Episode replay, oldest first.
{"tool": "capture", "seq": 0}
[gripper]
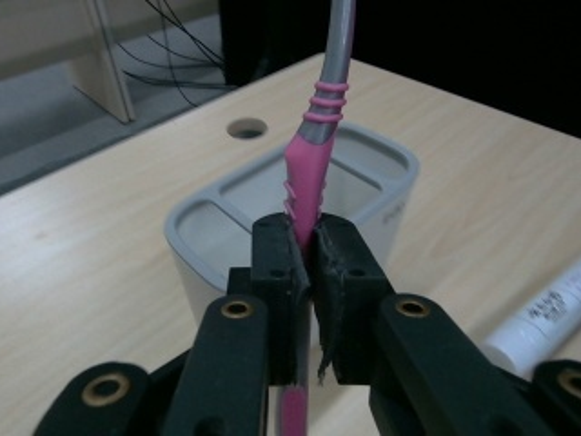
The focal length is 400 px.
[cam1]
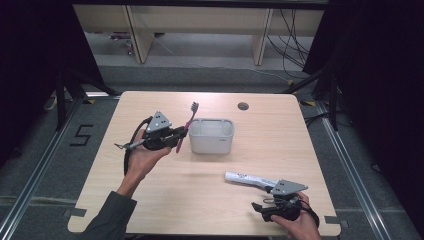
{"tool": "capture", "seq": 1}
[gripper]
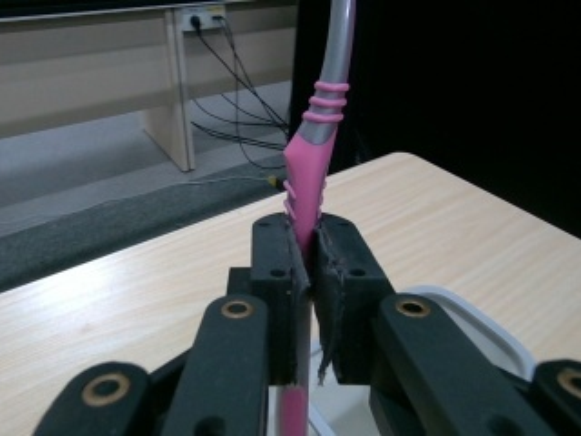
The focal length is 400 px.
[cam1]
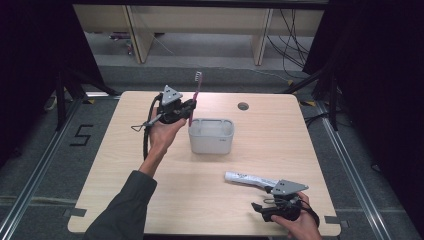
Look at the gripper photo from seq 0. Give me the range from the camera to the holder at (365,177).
It's about 23.5cm away.
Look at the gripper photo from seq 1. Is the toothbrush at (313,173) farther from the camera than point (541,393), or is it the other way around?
The toothbrush at (313,173) lies farther out.
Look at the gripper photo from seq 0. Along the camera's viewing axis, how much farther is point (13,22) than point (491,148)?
My estimate is 76.3cm.
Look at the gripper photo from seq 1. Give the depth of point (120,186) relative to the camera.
That's 168.0cm.
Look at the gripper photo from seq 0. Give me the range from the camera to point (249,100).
Depth: 53.4cm.
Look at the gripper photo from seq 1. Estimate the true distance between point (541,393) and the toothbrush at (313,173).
They're about 6.0cm apart.
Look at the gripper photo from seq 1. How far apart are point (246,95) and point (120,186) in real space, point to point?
~89.6cm
